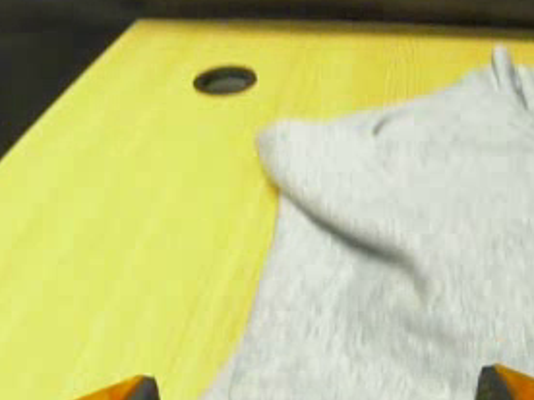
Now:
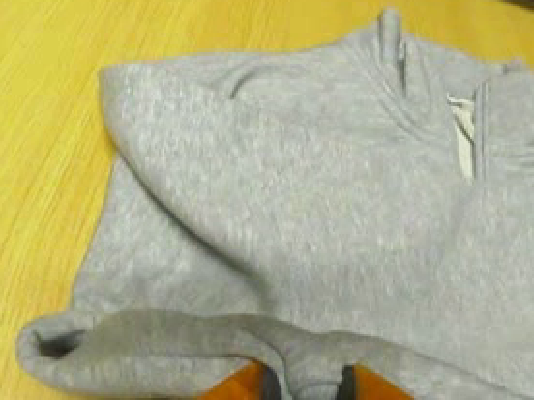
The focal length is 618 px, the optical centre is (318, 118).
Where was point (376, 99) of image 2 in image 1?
[502, 120]
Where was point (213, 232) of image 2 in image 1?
[370, 233]
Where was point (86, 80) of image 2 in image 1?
[247, 149]
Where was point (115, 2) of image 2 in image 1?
[260, 90]
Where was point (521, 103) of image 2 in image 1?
out of view
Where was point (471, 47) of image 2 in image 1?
out of view
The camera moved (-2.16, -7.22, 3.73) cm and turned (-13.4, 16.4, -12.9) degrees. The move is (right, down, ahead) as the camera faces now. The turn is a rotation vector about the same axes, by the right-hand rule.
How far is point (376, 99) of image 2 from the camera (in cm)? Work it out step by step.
Match in image 1: (502, 120)
Lens distortion: too large to triangulate
Depth by eye ~ 39.5 cm
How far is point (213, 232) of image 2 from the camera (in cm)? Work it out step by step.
Match in image 1: (370, 233)
Lens distortion: too large to triangulate
Depth by eye ~ 26.4 cm
